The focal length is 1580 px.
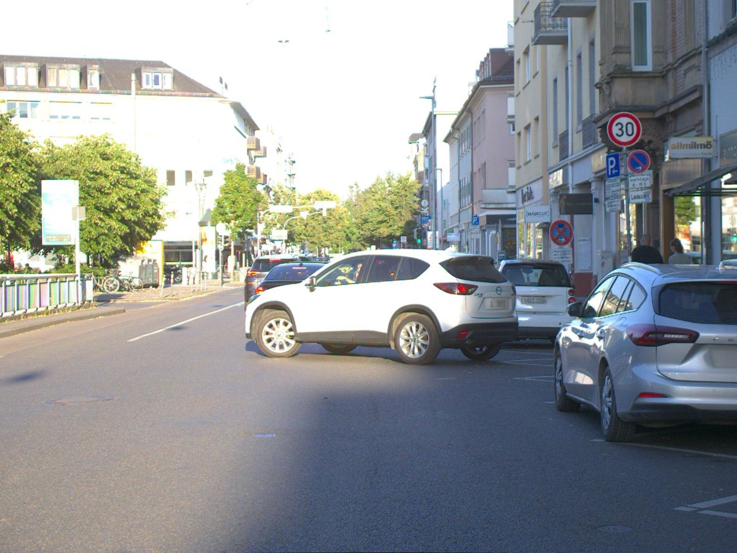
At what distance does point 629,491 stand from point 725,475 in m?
1.32

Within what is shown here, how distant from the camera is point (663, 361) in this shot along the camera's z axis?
39.5 feet

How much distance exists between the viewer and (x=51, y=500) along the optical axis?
965cm

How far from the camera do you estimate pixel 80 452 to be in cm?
1216

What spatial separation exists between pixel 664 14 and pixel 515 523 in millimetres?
26634

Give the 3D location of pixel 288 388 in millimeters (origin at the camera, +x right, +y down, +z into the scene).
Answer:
(-915, 1269, 18009)

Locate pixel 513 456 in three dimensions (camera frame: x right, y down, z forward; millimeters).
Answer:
(1082, 1340, 11793)

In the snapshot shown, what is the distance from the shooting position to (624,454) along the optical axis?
480 inches

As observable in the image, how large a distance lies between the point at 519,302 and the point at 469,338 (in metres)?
1.09

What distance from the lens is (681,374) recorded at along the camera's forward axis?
12002 millimetres

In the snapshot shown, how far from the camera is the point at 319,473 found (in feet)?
35.7

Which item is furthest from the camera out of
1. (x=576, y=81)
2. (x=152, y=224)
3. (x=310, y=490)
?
(x=152, y=224)

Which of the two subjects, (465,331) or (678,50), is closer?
(465,331)

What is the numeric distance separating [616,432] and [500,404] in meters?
3.20

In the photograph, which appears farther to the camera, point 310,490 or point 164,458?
point 164,458

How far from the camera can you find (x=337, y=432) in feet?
44.4

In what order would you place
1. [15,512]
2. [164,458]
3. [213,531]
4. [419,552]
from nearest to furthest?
[419,552] → [213,531] → [15,512] → [164,458]

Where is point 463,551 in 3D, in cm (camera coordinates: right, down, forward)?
(49, 140, 809)

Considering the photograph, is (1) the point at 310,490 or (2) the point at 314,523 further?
(1) the point at 310,490

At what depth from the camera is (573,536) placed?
8.58m

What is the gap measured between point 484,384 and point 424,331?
155 inches

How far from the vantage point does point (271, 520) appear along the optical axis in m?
8.96

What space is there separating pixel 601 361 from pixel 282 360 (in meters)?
9.80
